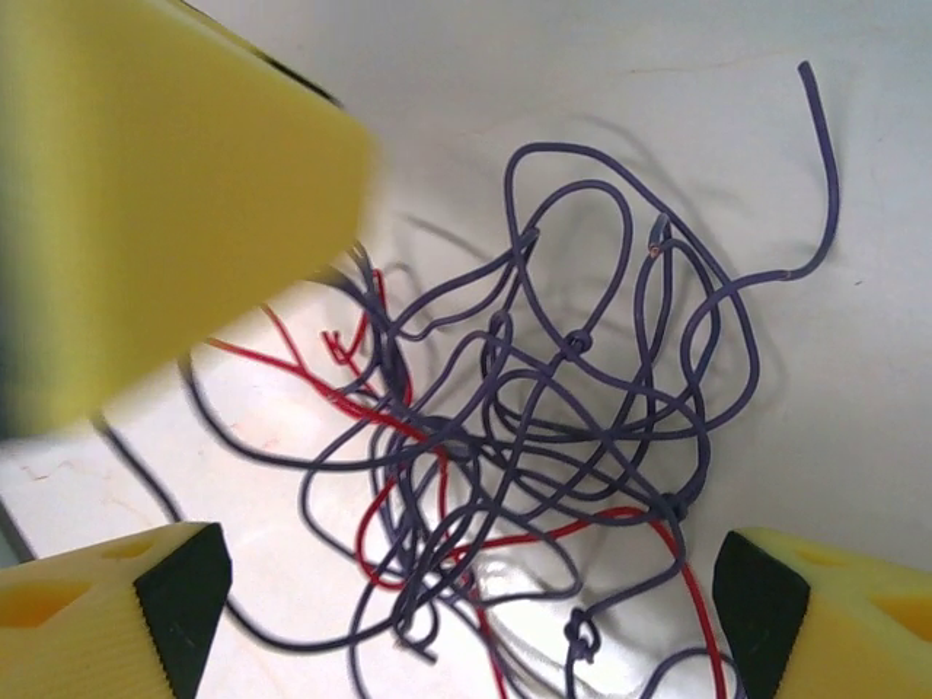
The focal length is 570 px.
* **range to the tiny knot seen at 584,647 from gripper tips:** 5.4 centimetres
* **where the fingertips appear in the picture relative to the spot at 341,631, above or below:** above
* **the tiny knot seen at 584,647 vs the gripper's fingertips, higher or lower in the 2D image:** lower
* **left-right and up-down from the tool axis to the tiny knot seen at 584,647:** 2.6 centimetres right, then 4.5 centimetres down
